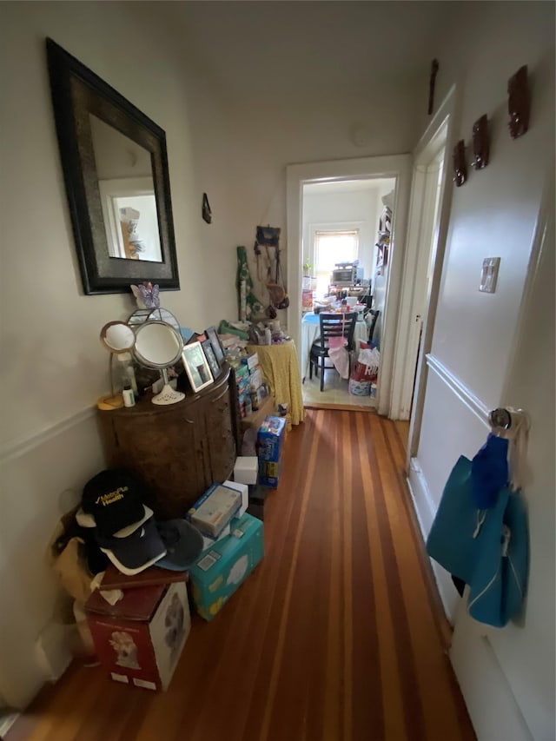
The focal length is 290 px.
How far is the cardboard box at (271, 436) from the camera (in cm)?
187.4
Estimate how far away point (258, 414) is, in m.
1.978
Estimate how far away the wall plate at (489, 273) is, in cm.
98.1
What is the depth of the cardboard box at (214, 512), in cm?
125.6
